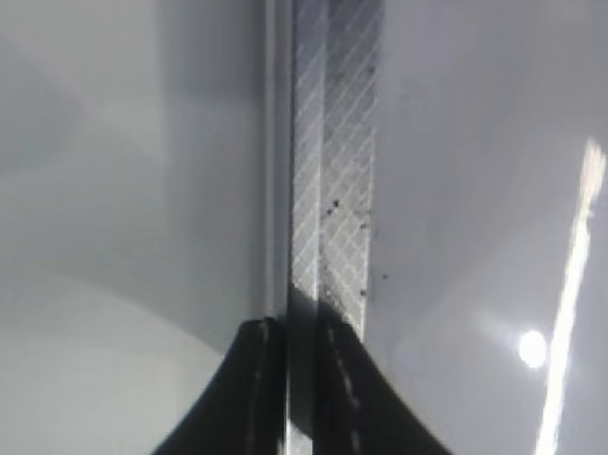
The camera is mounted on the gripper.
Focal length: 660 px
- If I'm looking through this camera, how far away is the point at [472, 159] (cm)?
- 11.9 centimetres from the camera.
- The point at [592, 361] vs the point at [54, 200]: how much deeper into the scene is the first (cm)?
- 4.1 centimetres behind.
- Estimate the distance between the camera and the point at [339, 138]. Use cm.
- Looks like 10.5 centimetres.
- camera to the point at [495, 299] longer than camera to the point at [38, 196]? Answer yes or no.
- yes
